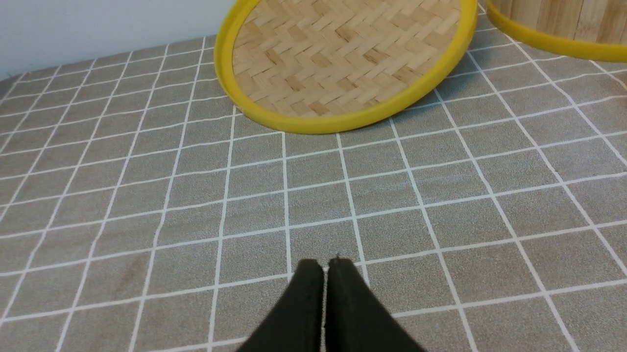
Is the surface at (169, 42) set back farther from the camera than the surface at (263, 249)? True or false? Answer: true
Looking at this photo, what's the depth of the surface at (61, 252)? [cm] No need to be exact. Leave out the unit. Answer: 32
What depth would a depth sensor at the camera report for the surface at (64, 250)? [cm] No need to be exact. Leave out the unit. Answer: 32
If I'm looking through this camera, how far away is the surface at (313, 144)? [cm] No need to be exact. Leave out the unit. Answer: 37
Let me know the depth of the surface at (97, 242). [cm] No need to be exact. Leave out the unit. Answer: 32
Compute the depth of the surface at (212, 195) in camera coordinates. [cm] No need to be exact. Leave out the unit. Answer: 34
